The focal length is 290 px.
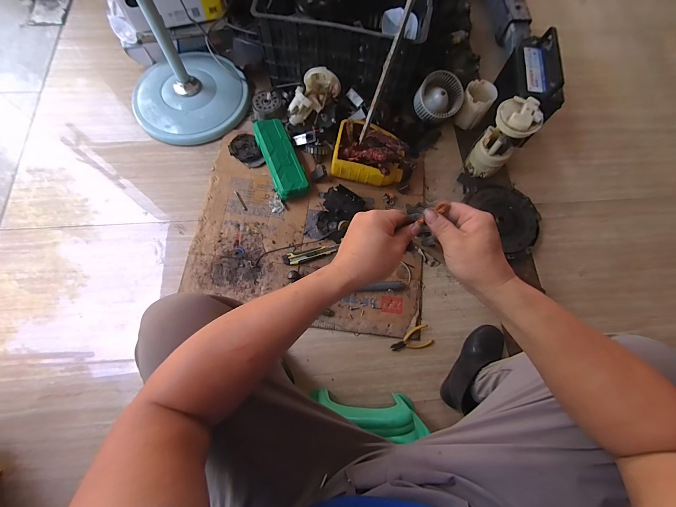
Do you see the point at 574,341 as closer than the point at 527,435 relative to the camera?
Yes

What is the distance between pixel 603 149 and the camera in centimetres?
110.2

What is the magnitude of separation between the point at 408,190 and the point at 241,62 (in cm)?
75.2

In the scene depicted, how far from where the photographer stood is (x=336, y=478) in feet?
1.31

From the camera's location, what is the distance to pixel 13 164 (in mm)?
1004

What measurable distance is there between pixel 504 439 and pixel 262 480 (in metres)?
0.32

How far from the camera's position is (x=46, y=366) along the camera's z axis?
80.6 centimetres

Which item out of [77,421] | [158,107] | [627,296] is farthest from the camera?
[158,107]

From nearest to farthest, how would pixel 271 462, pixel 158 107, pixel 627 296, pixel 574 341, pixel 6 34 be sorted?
pixel 574 341
pixel 271 462
pixel 627 296
pixel 158 107
pixel 6 34

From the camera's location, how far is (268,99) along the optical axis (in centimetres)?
100.8

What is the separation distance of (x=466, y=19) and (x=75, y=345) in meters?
1.66

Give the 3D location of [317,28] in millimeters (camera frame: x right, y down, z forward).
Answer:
(-58, -649, 844)

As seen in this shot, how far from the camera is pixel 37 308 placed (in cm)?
83.9

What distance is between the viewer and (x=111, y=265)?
0.87 m

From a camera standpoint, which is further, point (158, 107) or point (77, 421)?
point (158, 107)

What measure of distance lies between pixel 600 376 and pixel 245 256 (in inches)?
31.79

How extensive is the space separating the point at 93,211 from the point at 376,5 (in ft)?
3.88

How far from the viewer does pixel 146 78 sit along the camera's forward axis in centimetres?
108.3

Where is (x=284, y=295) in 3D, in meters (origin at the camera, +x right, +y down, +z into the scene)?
(-0.057, 0.045, 0.313)

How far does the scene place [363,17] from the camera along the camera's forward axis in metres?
1.08

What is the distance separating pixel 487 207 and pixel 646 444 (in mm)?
754

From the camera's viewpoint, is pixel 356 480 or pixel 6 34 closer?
pixel 356 480

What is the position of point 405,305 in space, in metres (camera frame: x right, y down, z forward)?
(0.195, 0.150, 0.843)
